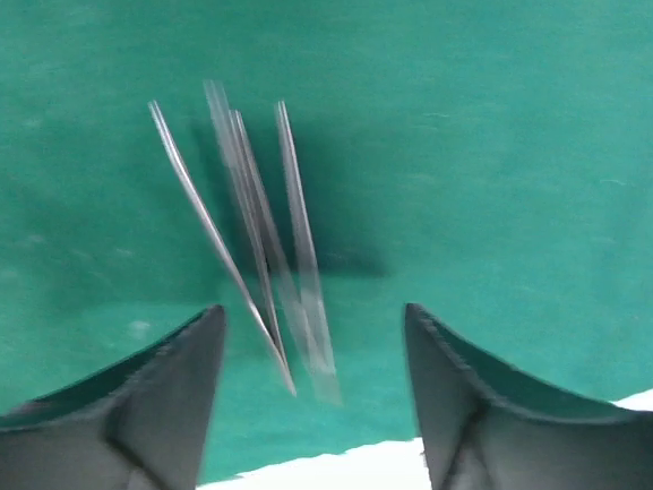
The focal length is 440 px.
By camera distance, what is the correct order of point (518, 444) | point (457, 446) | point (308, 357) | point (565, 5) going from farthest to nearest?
point (308, 357) > point (565, 5) > point (457, 446) > point (518, 444)

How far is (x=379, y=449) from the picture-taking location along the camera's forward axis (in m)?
0.24

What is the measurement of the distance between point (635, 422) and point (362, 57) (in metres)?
0.10

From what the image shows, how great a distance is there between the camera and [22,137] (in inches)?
4.45

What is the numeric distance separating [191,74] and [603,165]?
13.4cm

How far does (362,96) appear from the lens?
4.71 inches

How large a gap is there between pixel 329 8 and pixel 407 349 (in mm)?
102

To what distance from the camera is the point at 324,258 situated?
0.497 ft

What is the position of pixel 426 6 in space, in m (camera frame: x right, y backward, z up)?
(0.025, -0.108, 0.060)

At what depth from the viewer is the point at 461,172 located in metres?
0.14

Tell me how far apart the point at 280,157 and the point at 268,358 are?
0.09m

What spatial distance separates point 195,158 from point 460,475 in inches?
3.98

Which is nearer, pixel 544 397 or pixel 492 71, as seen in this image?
pixel 544 397

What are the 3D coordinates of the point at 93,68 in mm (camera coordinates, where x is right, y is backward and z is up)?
(-56, -106, 42)

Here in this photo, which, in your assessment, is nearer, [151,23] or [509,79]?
[151,23]

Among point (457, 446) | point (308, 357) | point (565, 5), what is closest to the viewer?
point (457, 446)

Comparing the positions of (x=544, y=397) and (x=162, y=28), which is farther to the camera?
(x=162, y=28)

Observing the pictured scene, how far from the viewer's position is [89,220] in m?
0.13

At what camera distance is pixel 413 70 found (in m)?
0.12

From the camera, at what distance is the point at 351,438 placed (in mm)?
224

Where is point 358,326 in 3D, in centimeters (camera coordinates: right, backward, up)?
(1.3, -17.5, -3.2)

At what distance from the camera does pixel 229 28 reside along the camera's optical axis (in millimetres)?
105

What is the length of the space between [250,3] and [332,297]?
3.89 inches
